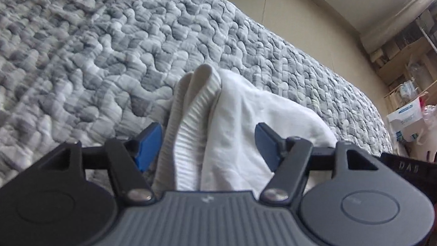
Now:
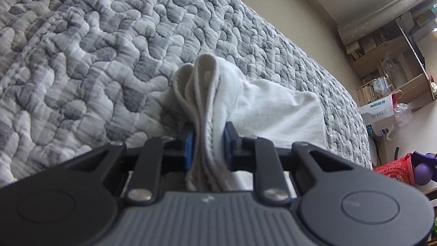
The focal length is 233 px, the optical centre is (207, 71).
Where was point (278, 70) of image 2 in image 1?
[285, 79]
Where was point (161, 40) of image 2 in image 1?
[166, 56]
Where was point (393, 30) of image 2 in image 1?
[415, 31]
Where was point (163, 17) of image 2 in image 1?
[169, 36]
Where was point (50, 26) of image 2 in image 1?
[69, 47]
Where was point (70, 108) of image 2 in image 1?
[84, 113]
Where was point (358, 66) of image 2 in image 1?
[384, 74]
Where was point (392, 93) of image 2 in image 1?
[419, 96]
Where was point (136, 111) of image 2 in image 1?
[142, 116]
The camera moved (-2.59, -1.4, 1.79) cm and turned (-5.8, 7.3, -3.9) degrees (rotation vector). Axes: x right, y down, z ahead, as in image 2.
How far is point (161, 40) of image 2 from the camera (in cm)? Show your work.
In image 1: (166, 56)
Lens distortion: small
Corrected for the turn = (166, 56) rotated by (5.8, -7.3, 3.9) degrees = (136, 27)
Shift in x = 136 − 161 = -25 px
Pixels from centre = 136 − 207 = -71 px
Depth = (focal length × move right − pixels from centre × move ahead) / shift = (233 × (-2.59) − (-71) × 1.79) / (-25) = (-603.47 − (-127.09)) / (-25) = -476.38 / (-25) = 19.1 cm
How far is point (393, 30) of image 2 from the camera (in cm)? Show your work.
In image 1: (415, 31)
Lens distortion: too large to triangulate
Depth by eye ≈ 180.4 cm
